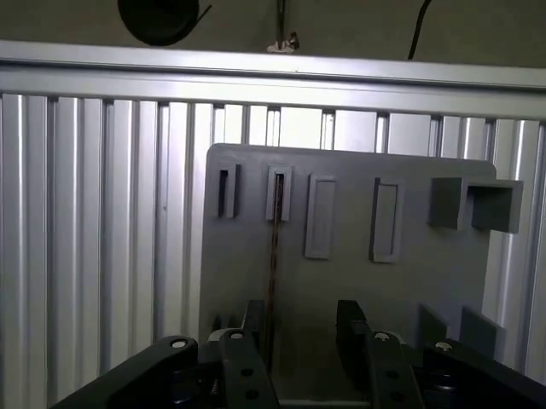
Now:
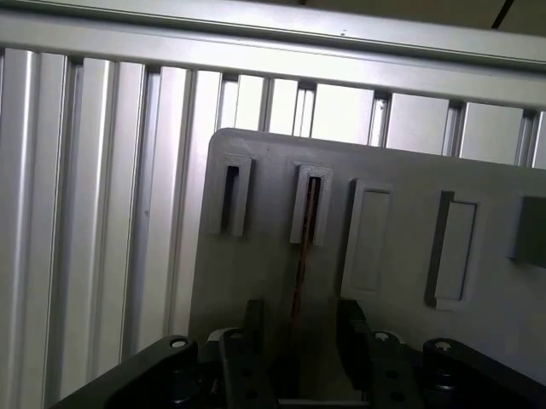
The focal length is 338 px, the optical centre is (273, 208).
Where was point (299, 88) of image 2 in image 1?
[269, 110]
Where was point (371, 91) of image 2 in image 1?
[320, 110]
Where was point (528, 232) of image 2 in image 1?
[436, 203]
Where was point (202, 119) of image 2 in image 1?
[200, 138]
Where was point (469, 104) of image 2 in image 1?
[391, 114]
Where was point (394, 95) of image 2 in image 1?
[337, 111]
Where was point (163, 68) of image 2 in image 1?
[170, 103]
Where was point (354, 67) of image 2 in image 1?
[306, 93]
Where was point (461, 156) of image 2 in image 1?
[388, 151]
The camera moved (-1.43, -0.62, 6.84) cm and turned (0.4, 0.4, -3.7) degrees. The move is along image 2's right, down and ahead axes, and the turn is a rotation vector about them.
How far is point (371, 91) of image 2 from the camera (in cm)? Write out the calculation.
Same point in image 1: (320, 110)
Lens distortion: small
Without the rotation = (320, 110) rotated by (-0.4, -0.4, 3.7) degrees = (324, 116)
Parallax in x = 324 − 371 = -47 px
Pixels from centre = 324 − 273 = 51 px
Depth = (focal length × move right − pixels from centre × move ahead) / parallax = (338 × (-1.43) − 51 × 6.84) / (-47) = (-483.34 − 348.84) / (-47) = -832.18 / (-47) = 17.7 cm
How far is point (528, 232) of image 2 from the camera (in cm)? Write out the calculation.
Same point in image 1: (436, 203)
Lens distortion: small
Without the rotation = (436, 203) rotated by (-0.4, -0.4, 3.7) degrees = (433, 216)
Parallax in x = 433 − 528 = -95 px
Pixels from centre = 433 − 273 = 160 px
Depth = (focal length × move right − pixels from centre × move ahead) / parallax = (338 × (-1.43) − 160 × 6.84) / (-95) = (-483.34 − 1094.4) / (-95) = -1577.74 / (-95) = 16.6 cm
